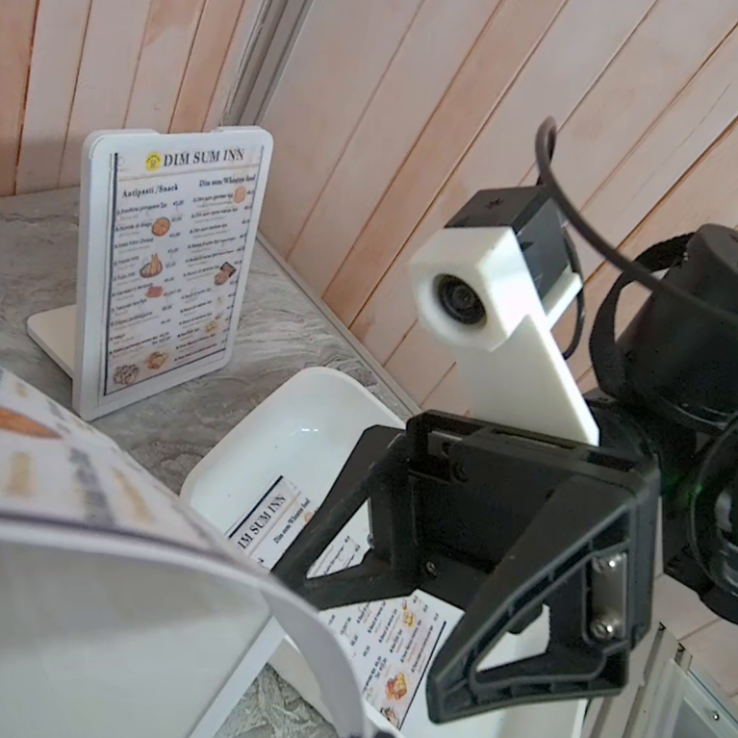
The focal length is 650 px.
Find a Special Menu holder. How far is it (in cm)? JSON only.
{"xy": [171, 192], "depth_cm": 46.9}
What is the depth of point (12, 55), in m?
0.555
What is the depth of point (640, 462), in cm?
20.9
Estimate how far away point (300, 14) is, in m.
0.715
